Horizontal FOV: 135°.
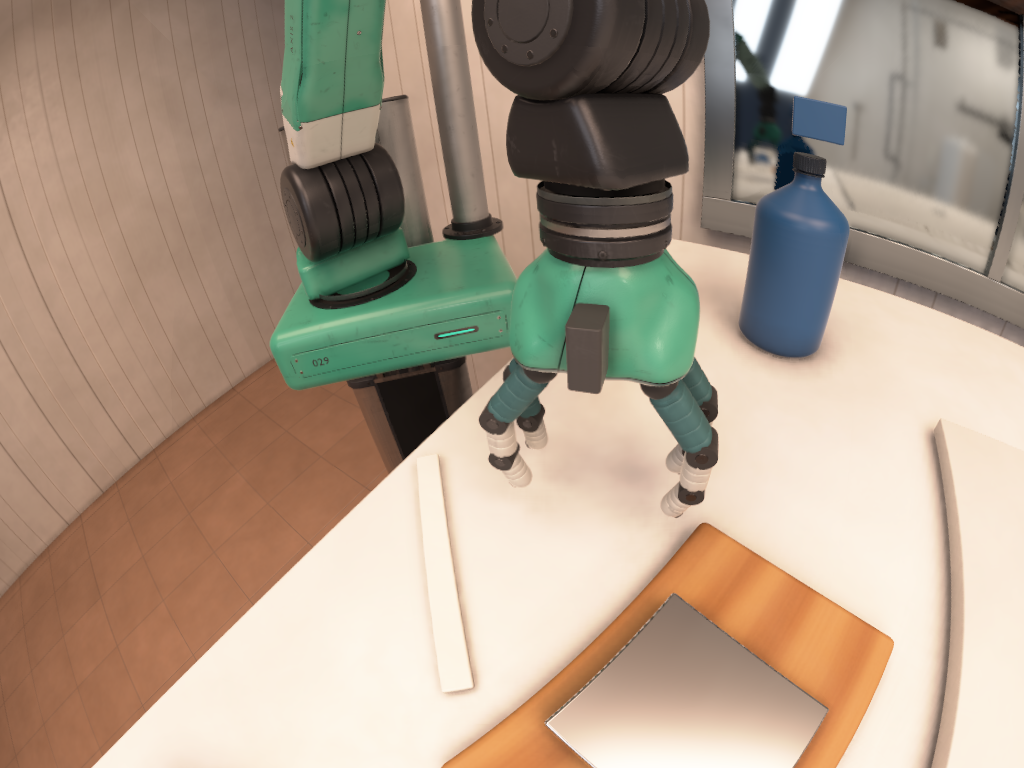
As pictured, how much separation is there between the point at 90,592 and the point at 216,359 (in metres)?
1.405

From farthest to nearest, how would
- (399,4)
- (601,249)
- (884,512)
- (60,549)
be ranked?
(60,549) > (399,4) > (884,512) > (601,249)

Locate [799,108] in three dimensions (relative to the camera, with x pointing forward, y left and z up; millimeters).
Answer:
(285, -270, 258)

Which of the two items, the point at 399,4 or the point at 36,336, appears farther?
the point at 36,336

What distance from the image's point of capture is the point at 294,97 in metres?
0.289

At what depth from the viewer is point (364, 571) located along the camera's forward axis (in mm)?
281

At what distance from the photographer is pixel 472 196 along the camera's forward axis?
553mm

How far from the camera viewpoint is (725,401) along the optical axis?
38.2 cm

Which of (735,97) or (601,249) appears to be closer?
(601,249)

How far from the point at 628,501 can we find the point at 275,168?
8.233 ft

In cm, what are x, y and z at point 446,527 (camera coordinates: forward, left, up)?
(30.2, 4.8, -10.5)

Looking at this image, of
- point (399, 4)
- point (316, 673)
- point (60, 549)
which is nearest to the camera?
point (316, 673)

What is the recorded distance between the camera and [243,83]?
1578mm

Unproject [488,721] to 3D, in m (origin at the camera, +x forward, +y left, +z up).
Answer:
(0.194, 0.013, -0.191)

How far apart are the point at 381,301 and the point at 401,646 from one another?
0.337 meters

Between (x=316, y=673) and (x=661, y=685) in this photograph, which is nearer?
(x=661, y=685)

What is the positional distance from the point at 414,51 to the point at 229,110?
144.1 centimetres

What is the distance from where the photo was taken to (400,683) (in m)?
0.215

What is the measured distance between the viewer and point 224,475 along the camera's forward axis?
1591mm

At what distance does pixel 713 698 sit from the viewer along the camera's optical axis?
0.525 feet

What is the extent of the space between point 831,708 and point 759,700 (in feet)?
0.179

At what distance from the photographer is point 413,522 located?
314mm

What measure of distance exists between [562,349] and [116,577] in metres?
2.087
